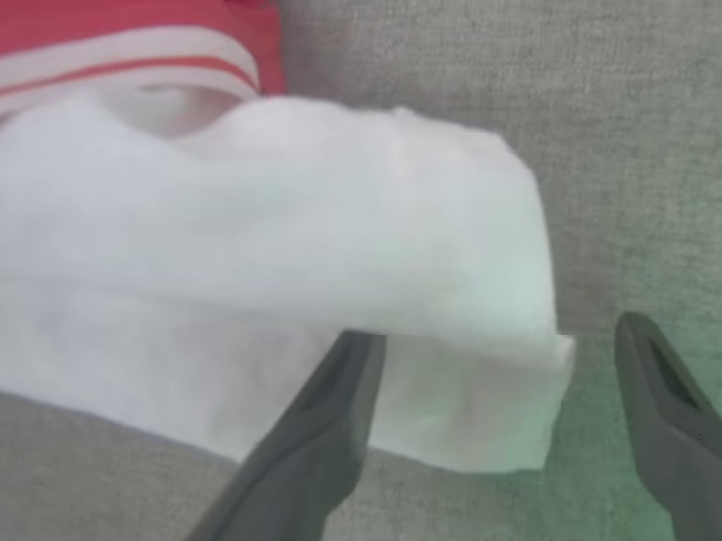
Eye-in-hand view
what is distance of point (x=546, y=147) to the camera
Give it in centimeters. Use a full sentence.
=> Along the camera's viewing axis, point (x=546, y=147) is 11.3 centimeters out.
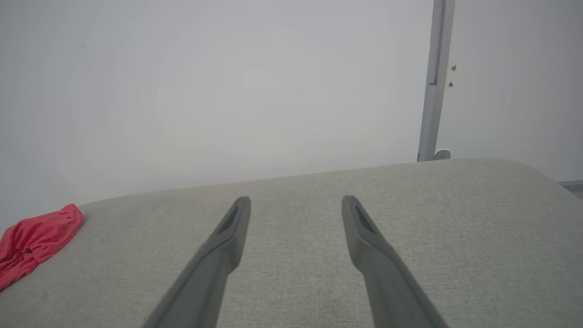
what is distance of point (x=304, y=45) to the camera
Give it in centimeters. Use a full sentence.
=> Along the camera's viewing axis, point (x=304, y=45) is 50.6 centimeters out.
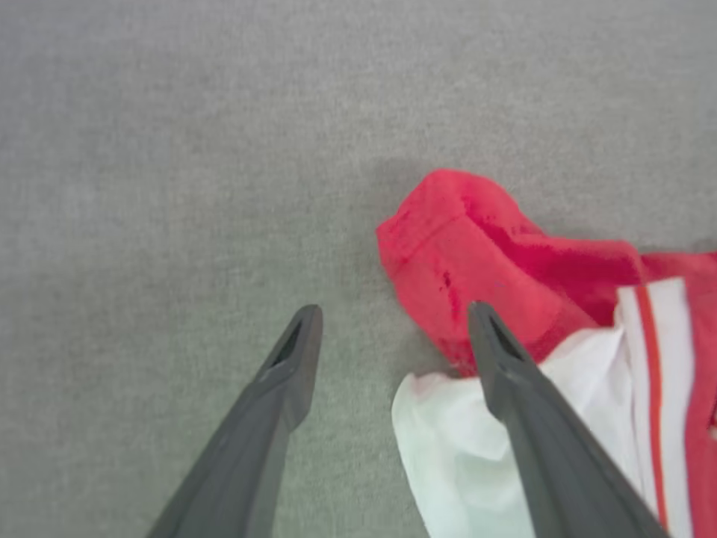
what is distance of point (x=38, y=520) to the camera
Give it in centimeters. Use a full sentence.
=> Along the camera's viewing axis, point (x=38, y=520) is 15.8 centimeters out.
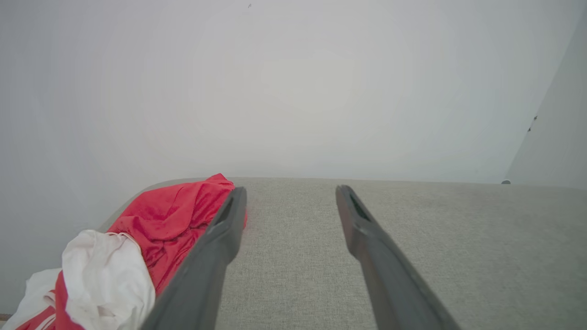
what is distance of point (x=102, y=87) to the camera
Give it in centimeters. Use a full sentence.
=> Along the camera's viewing axis, point (x=102, y=87) is 53.6 centimeters out.
